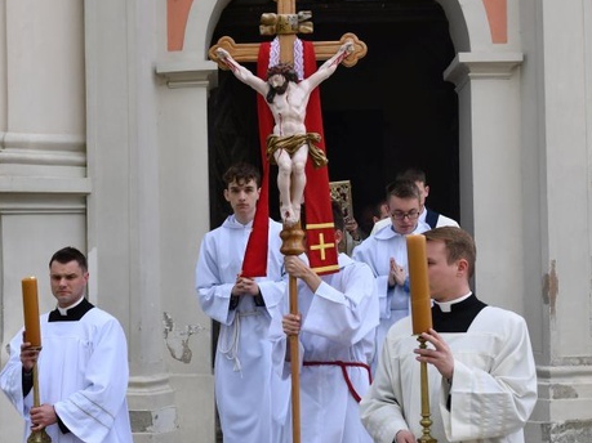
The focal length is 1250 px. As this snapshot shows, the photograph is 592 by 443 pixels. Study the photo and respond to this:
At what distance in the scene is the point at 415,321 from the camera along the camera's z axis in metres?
4.09

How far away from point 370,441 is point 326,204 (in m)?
1.15

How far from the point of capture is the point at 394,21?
12.0 m

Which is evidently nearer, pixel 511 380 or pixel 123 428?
pixel 511 380

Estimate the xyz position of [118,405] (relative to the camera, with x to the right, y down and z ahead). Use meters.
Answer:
(-0.81, 0.84, 5.65)

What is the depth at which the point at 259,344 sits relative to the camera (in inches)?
276

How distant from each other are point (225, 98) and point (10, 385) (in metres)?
5.43

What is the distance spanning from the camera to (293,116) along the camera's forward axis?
588cm

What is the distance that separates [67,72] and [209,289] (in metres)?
2.62

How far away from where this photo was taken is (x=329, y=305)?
5.67m

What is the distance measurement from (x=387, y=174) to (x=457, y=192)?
1355 millimetres

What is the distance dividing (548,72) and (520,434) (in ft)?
16.3

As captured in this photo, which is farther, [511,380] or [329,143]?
[329,143]

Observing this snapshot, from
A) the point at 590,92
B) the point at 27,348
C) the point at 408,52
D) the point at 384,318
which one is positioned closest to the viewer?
the point at 27,348

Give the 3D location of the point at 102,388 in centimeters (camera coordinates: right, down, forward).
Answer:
(-87, 75, 557)

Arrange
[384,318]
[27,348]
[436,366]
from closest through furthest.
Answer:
[436,366] < [27,348] < [384,318]

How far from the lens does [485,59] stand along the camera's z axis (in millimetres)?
9186

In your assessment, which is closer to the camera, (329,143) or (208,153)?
(208,153)

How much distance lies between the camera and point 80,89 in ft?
29.6

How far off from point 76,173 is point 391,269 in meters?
2.67

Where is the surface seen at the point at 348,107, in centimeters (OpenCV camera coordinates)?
(62, -134, 1478)

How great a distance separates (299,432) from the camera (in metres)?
5.53

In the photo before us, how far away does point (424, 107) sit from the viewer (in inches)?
588
